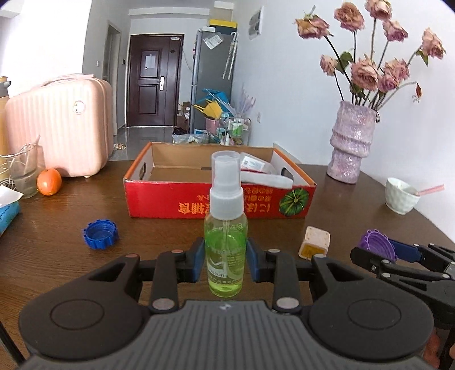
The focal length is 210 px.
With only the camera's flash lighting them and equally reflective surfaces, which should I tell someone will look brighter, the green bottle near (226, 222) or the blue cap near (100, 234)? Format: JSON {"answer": "the green bottle"}
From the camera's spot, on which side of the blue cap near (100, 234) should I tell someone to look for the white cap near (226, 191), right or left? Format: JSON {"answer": "right"}
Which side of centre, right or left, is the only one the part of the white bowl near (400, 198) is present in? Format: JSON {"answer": "right"}
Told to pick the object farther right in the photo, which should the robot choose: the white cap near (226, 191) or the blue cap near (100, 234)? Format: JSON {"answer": "the white cap"}
